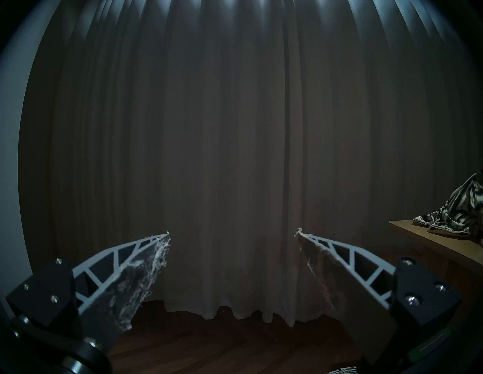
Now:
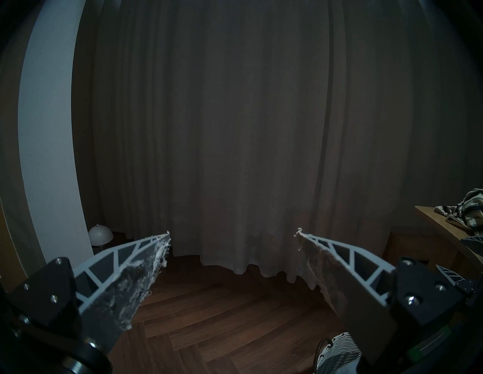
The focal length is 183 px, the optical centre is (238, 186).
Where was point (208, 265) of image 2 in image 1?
[173, 311]
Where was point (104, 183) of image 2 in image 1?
[59, 221]
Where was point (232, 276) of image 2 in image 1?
[202, 322]
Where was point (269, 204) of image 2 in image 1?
[236, 236]
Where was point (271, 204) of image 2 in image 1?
[238, 236]
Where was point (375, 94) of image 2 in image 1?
[332, 117]
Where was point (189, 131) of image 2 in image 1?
[147, 163]
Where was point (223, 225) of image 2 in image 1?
[187, 265]
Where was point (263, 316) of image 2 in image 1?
[239, 363]
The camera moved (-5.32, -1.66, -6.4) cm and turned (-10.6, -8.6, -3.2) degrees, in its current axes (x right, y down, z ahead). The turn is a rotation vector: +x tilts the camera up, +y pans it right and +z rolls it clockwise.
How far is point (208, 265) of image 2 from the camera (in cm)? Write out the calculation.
Same point in image 1: (173, 311)
Lens distortion: too large to triangulate
Depth ≈ 131.3 cm
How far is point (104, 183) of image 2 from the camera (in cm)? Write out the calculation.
Same point in image 1: (59, 221)
Lens distortion: too large to triangulate
Depth ≈ 146.8 cm
